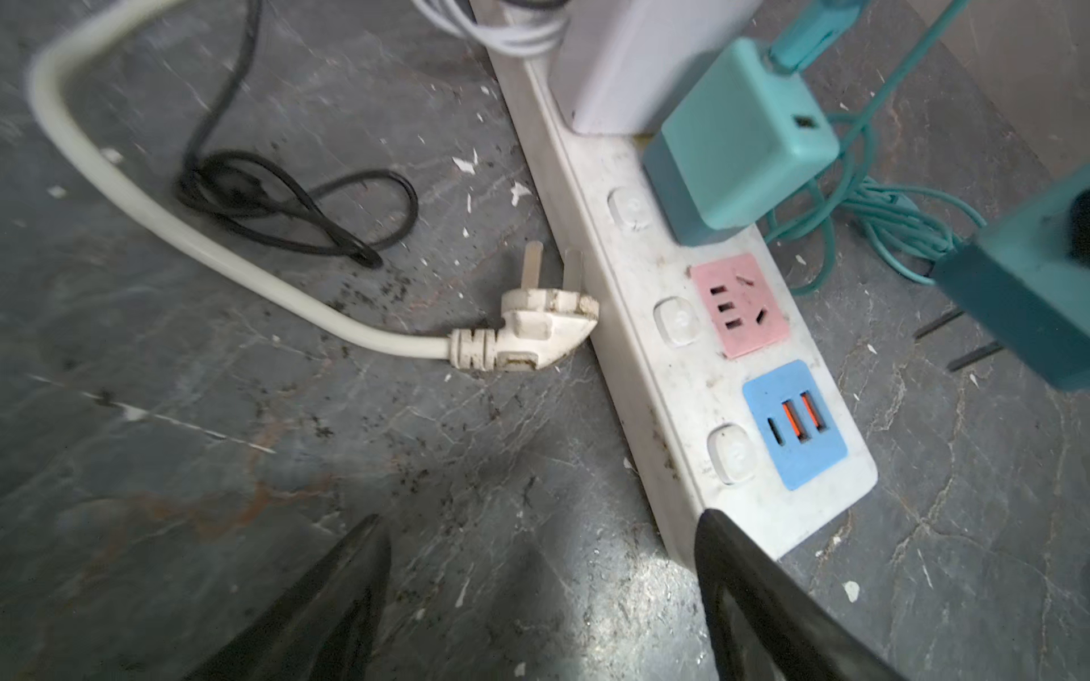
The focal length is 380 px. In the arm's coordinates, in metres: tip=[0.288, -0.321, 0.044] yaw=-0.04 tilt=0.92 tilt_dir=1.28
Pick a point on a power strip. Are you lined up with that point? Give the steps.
Power strip: pixel (743, 436)
Where the gripper would land if lowered vertically: (515, 531)
Gap right in the image ≈ 0.067 m
Gap up in the image ≈ 0.026 m
Image right, in the arm's axes = (cos(yaw), sin(yaw)) = (cos(-0.04), sin(-0.04)) = (0.999, -0.040)
Image up, in the arm's axes = (-sin(yaw), cos(yaw)) = (0.040, 0.999)
Move = gap right · image right + gap up · image up = 0.067 · (0.999, -0.040) + 0.026 · (0.040, 0.999) = (0.068, 0.023) m
New position = tip + move = (0.288, -0.321) + (0.068, 0.023) = (0.356, -0.298) m
Length of the move = √(0.068² + 0.023²) = 0.072 m
Lined up (within 0.02 m)? 0.072 ≥ 0.02, so no
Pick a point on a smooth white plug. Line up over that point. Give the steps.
Smooth white plug: pixel (550, 318)
Where the gripper would land if lowered vertically: (515, 531)
Gap right in the image ≈ 0.004 m
Gap up in the image ≈ 0.058 m
Image right, in the arm's axes = (cos(yaw), sin(yaw)) = (cos(-0.04), sin(-0.04)) = (0.999, -0.040)
Image up, in the arm's axes = (-sin(yaw), cos(yaw)) = (0.040, 0.999)
Move = gap right · image right + gap up · image up = 0.004 · (0.999, -0.040) + 0.058 · (0.040, 0.999) = (0.006, 0.058) m
New position = tip + move = (0.288, -0.321) + (0.006, 0.058) = (0.294, -0.263) m
Length of the move = √(0.006² + 0.058²) = 0.058 m
Lined up before moving (within 0.02 m)? 0.058 ≥ 0.02, so no
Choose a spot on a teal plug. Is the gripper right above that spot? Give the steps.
Teal plug: pixel (747, 138)
Where the gripper would land if lowered vertically: (515, 531)
Gap right in the image ≈ 0.048 m
Gap up in the image ≈ 0.097 m
Image right, in the arm's axes = (cos(yaw), sin(yaw)) = (cos(-0.04), sin(-0.04)) = (0.999, -0.040)
Image up, in the arm's axes = (-sin(yaw), cos(yaw)) = (0.040, 0.999)
Move = gap right · image right + gap up · image up = 0.048 · (0.999, -0.040) + 0.097 · (0.040, 0.999) = (0.052, 0.095) m
New position = tip + move = (0.288, -0.321) + (0.052, 0.095) = (0.340, -0.226) m
Length of the move = √(0.052² + 0.095²) = 0.108 m
Lined up (within 0.02 m)? 0.108 ≥ 0.02, so no
